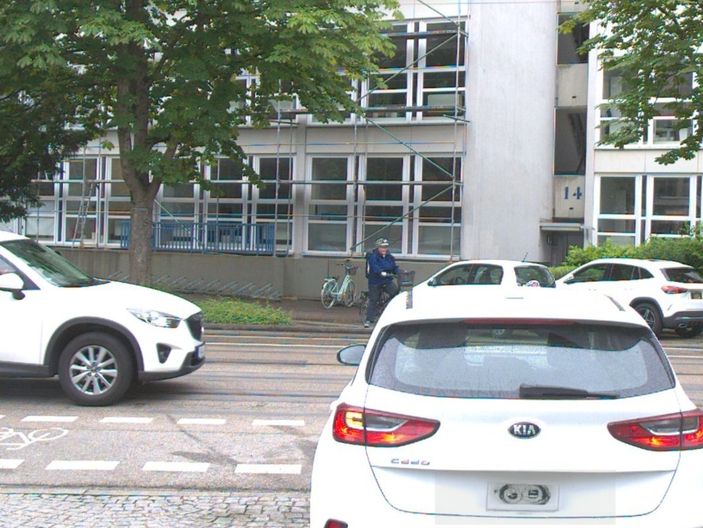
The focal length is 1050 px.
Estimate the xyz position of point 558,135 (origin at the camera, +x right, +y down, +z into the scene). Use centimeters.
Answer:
(783, -460, 3902)

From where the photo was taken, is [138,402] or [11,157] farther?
[11,157]

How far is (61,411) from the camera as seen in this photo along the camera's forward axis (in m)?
10.5

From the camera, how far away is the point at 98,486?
778cm

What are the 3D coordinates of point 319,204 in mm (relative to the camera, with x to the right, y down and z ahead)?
(-974, -1722, 31823)

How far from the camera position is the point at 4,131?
26.4 metres

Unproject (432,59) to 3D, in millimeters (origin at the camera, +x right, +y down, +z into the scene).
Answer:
(2779, -6677, 35659)

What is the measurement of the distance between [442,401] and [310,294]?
87.0 ft

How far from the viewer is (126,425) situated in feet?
32.1

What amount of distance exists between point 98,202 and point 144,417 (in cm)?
2629

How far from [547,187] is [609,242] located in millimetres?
3680

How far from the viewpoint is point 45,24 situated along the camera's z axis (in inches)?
770

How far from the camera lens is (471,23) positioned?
29.5 meters

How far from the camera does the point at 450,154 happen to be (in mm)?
29874

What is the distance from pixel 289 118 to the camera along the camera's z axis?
31.9 meters

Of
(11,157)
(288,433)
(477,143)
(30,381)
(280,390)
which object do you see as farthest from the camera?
(477,143)

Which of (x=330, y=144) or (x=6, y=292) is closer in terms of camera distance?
(x=6, y=292)

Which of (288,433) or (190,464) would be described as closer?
(190,464)

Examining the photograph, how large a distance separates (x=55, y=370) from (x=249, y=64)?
1746cm

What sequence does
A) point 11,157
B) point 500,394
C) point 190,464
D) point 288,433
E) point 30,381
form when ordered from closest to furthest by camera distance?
point 500,394
point 190,464
point 288,433
point 30,381
point 11,157

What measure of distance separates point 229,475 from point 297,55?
13728mm

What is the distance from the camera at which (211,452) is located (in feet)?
28.7

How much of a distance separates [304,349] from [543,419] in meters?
12.6
